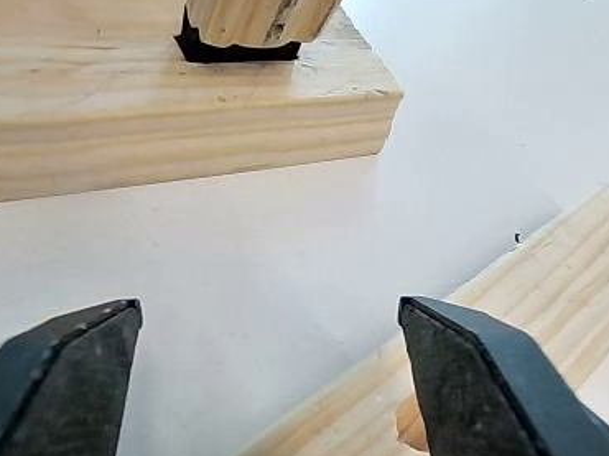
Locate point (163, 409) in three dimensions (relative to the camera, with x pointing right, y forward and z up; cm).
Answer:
(-3.2, 10.6, -4.0)

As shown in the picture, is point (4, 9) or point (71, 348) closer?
point (71, 348)

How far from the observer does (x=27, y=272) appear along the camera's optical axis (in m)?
0.119

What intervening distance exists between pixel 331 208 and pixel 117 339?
93mm

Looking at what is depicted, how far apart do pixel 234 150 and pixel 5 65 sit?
0.215ft

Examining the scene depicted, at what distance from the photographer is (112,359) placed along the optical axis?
0.281 feet

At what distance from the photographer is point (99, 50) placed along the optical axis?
0.145 meters

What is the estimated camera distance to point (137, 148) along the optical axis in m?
0.142

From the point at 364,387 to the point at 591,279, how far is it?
0.090 m

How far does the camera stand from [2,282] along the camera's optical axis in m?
0.115

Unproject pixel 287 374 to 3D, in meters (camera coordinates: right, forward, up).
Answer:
(-0.004, 0.120, -0.036)

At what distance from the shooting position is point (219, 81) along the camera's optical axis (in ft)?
0.504

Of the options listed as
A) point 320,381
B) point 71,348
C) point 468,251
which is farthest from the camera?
point 468,251

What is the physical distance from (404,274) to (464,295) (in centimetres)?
2.1

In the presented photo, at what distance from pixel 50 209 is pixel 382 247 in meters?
0.098

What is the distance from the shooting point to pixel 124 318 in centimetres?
9.1

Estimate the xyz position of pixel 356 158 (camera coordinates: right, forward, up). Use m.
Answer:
(0.018, 0.185, 0.024)

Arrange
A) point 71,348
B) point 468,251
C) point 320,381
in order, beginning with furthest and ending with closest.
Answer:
point 468,251, point 320,381, point 71,348

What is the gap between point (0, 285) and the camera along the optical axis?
0.375 feet

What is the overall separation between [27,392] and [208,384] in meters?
0.058

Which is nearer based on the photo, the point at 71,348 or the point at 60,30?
the point at 71,348

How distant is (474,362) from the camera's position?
0.072 metres

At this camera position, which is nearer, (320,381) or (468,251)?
(320,381)
